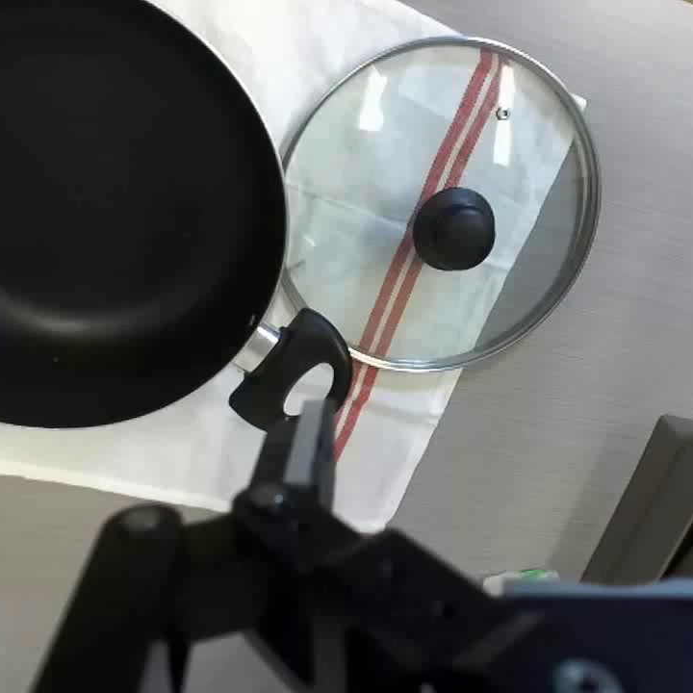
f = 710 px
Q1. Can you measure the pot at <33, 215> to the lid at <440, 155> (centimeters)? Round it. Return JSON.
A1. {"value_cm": 27}

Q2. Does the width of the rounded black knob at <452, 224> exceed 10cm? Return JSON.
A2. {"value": false}

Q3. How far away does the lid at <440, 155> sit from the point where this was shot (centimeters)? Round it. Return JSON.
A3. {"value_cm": 50}

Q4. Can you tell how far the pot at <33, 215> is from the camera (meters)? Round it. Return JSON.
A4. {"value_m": 0.45}

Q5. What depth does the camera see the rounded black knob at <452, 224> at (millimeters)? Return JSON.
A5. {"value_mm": 471}

